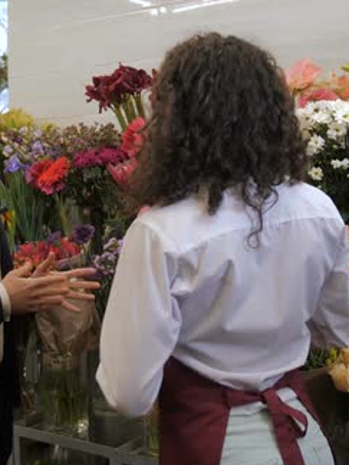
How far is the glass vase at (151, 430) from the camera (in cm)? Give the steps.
Edges: (154, 405), (153, 456)
Actual size ≈ 14.9 cm
Apparent size = √((154 - 153)² + (456 - 405)²) = 51 px
Focal length ≈ 730 px
Depth = focal length · actual size / apparent size = 730 · 14.9 / 51 = 213.3 cm
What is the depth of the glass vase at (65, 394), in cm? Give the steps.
Edges: (83, 352), (79, 437)
Actual size ≈ 27.0 cm
Apparent size = √((83 - 79)² + (437 - 352)²) = 85 px
Depth = focal length · actual size / apparent size = 730 · 27.0 / 85 = 231.9 cm
